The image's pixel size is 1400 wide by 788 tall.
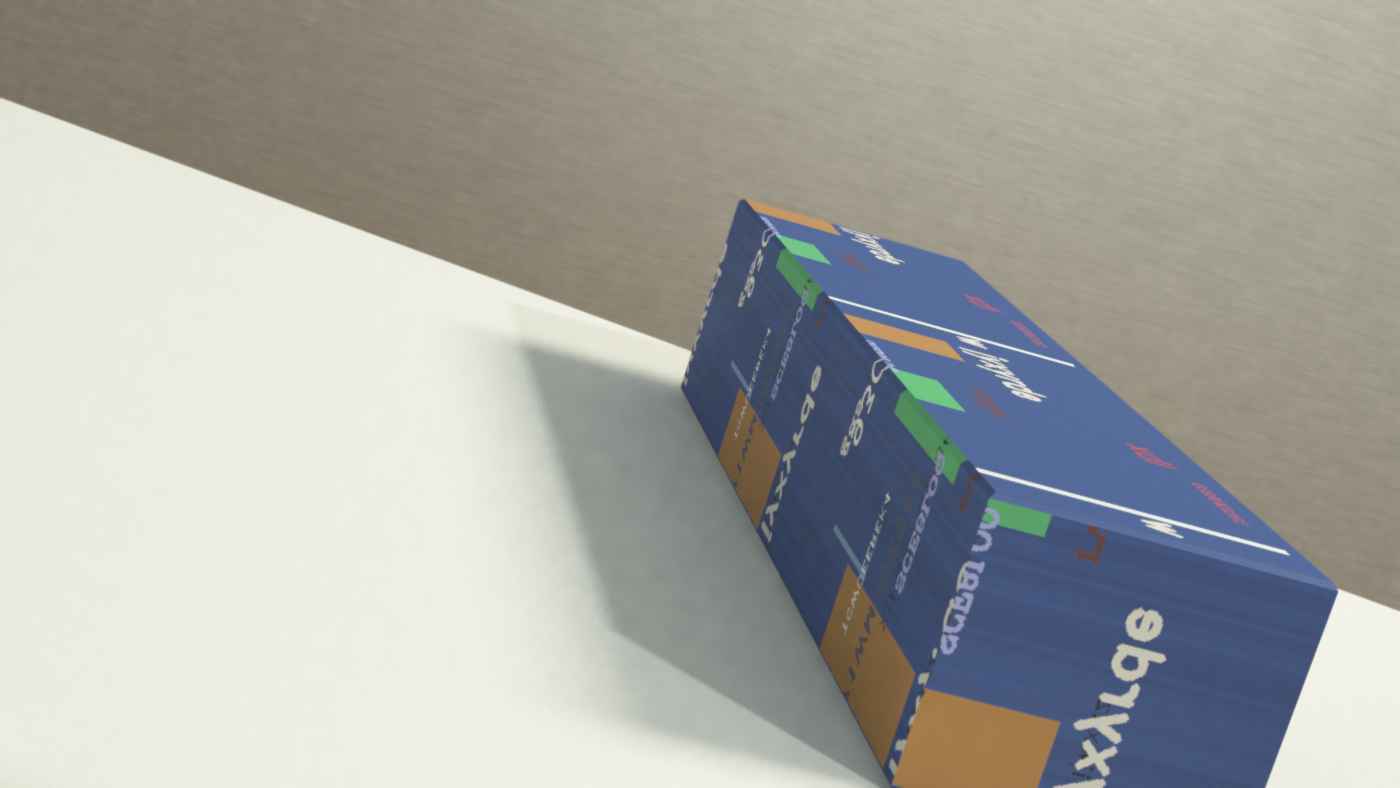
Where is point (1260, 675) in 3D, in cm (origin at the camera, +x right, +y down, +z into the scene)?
(6.9, 3.4, 32.3)

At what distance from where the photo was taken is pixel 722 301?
1.608 ft

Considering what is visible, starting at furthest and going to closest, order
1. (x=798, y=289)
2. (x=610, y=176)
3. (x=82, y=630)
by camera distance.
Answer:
(x=610, y=176), (x=798, y=289), (x=82, y=630)

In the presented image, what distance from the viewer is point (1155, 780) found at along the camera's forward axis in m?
0.325

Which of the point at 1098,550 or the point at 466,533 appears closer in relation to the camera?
the point at 1098,550

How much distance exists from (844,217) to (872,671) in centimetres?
280.2

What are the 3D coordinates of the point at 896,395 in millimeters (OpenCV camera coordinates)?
(27, 0, 362)

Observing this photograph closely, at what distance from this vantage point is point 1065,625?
318 mm

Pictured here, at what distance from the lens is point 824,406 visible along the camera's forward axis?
398mm

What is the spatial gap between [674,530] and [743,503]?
2.7cm

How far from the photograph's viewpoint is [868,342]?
0.387m

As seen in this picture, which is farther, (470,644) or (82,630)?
(470,644)

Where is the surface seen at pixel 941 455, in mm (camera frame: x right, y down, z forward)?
(31, 8, 335)

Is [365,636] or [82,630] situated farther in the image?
[365,636]

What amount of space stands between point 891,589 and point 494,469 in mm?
91

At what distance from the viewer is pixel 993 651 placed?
317mm

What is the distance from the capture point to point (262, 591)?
0.322 metres

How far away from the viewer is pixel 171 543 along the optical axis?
1.078ft

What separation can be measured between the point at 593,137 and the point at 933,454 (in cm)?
277.1

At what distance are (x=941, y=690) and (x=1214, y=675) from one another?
0.112 feet

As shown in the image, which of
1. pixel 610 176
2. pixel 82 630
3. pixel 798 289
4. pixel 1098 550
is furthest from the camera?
pixel 610 176

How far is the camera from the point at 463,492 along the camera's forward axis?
39.2 centimetres

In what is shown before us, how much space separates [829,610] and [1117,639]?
2.25 inches
